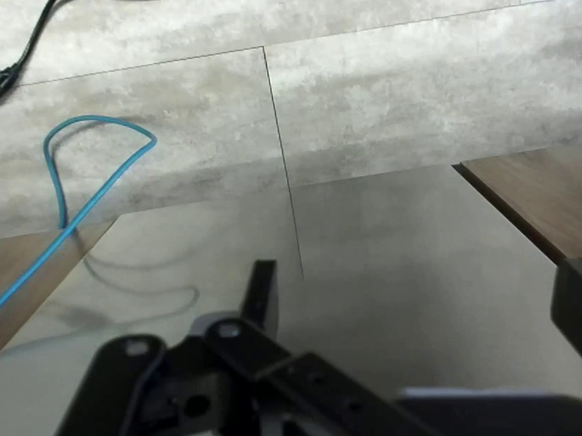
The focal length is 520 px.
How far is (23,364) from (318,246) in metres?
0.331

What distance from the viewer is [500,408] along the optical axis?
91 mm

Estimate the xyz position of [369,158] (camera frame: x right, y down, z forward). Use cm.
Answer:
(14.2, -10.8, 93.1)

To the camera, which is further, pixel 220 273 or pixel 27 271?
pixel 27 271

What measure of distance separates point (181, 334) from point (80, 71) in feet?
1.981

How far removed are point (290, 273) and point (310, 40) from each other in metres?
0.457

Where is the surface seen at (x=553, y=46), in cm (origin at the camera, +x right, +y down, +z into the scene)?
(45.7, -30.0, 87.0)

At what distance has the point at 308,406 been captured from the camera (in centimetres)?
8.5

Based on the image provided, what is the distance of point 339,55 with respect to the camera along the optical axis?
0.869 meters

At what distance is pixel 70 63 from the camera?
2.991 feet

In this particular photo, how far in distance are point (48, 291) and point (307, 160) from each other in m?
0.472

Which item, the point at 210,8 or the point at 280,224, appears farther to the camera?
the point at 210,8

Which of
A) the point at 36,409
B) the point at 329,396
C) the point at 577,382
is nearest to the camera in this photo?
the point at 329,396

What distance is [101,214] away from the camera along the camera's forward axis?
3.292 feet

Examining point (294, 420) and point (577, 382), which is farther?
point (577, 382)

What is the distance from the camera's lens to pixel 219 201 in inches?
33.96

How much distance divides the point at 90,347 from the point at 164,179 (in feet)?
1.619

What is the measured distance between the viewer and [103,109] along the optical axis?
3.066 feet

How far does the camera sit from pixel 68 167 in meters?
0.979

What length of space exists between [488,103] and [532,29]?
140 mm

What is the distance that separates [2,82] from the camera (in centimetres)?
92.3

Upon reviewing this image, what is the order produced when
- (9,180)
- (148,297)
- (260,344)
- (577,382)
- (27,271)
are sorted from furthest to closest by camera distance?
(9,180)
(27,271)
(148,297)
(577,382)
(260,344)

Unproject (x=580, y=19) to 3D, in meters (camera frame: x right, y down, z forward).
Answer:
(0.495, -0.341, 0.853)
